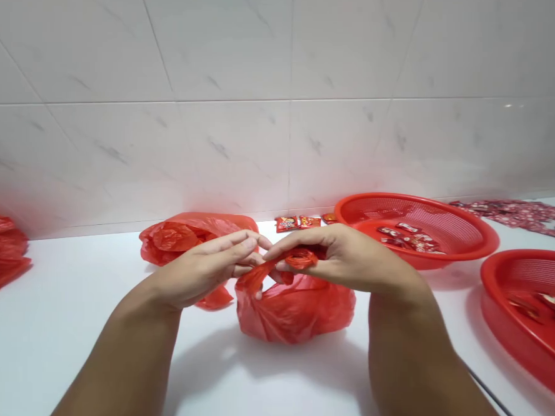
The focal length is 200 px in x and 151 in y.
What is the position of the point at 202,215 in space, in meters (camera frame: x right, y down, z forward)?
(-0.198, 0.026, 0.515)

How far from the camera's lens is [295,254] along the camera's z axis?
0.209m

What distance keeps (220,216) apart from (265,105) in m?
0.371

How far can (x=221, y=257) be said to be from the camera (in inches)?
7.39

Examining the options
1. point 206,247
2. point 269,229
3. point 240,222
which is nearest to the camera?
point 206,247

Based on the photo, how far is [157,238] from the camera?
0.412 meters

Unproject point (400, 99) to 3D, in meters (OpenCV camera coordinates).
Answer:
(0.301, -0.353, 0.482)

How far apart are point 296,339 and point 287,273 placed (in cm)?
15.9

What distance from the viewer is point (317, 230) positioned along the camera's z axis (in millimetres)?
195

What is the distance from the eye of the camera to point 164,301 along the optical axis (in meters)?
0.177

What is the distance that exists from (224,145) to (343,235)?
1.434ft

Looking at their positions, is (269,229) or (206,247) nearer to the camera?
(206,247)

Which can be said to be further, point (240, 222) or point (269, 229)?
point (269, 229)

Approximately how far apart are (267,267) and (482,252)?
48.6 cm

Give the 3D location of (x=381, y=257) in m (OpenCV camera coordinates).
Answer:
(0.093, 0.058, 0.178)

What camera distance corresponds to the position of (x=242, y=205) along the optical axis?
0.630 meters

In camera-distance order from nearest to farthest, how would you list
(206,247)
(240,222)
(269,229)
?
(206,247)
(240,222)
(269,229)

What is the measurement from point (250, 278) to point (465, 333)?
0.478m

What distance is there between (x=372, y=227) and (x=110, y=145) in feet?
2.515

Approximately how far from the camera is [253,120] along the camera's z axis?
46.1 centimetres

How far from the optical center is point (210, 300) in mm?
376

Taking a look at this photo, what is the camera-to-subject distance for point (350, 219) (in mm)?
676
